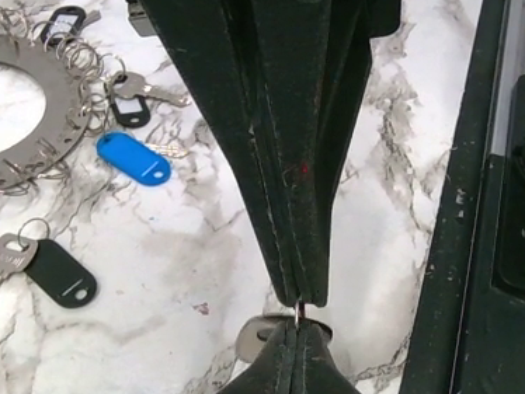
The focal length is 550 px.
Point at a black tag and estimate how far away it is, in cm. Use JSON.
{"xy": [55, 269], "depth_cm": 27.9}
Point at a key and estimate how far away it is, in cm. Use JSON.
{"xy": [4, 258], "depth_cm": 27.9}
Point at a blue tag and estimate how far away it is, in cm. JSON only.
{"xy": [120, 150], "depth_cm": 32.5}
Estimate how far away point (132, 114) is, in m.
0.345
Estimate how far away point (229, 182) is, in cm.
33.0
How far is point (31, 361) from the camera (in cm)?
25.6
